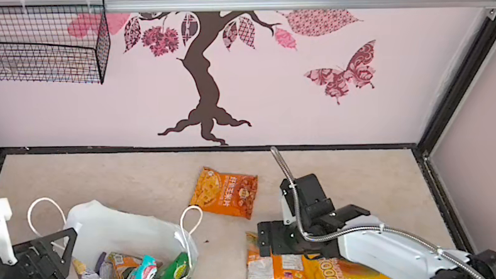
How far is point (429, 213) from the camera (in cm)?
111.1
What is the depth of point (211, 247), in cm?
105.3
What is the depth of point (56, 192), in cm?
113.2
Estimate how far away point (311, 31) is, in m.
1.037
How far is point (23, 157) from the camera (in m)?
1.233
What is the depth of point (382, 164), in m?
1.212
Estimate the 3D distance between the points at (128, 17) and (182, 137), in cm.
35.9
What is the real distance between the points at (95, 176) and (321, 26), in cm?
64.9
